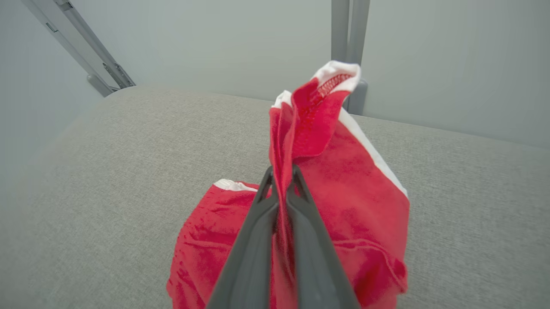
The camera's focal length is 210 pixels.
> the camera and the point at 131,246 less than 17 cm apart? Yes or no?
no
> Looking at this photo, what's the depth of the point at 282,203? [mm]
about 82 mm
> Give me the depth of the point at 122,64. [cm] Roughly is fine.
about 96 cm
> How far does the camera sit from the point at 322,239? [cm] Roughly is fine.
about 6 cm
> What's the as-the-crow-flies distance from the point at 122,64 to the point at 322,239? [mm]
about 1234 mm
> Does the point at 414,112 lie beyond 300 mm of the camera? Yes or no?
yes
